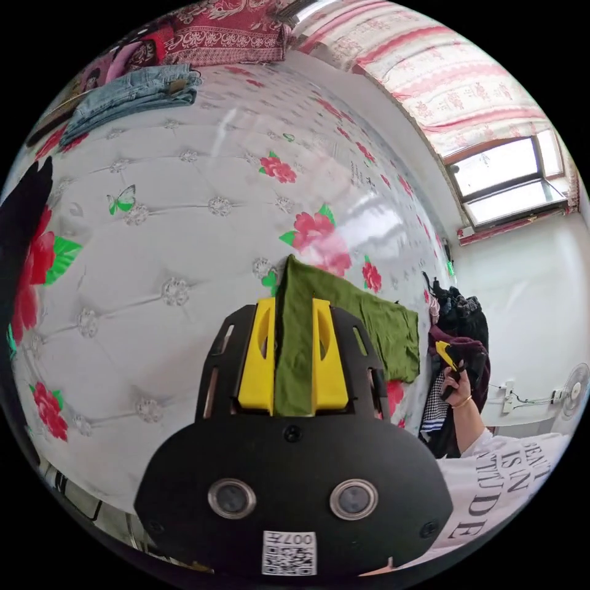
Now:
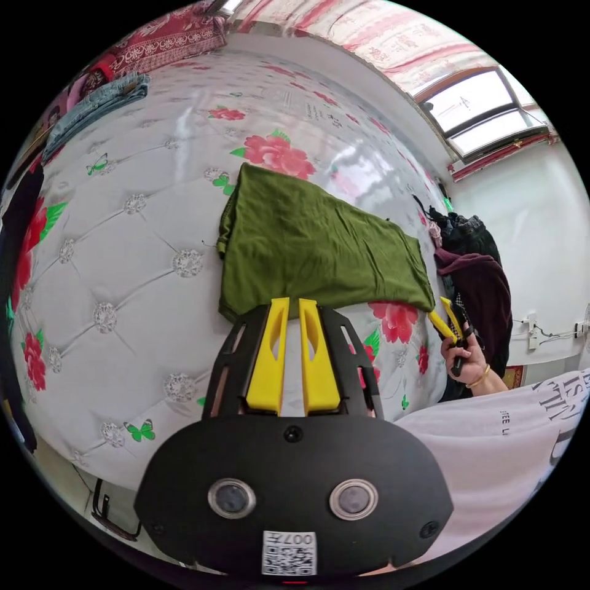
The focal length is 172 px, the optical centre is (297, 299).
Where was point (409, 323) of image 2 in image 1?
[394, 404]
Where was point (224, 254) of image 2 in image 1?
hidden
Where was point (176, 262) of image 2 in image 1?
hidden
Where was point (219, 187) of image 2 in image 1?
[268, 288]
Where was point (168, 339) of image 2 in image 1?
hidden
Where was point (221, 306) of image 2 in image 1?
hidden
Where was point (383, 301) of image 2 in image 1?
hidden
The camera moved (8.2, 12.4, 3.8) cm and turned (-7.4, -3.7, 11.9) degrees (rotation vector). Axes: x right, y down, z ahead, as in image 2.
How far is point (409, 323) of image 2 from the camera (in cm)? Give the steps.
Same point in image 1: (394, 404)
Lens distortion: too large to triangulate
Depth ≈ 36.5 cm
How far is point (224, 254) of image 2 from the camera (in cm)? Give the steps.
Same point in image 1: hidden, so can't triangulate
Depth ≈ 19.7 cm
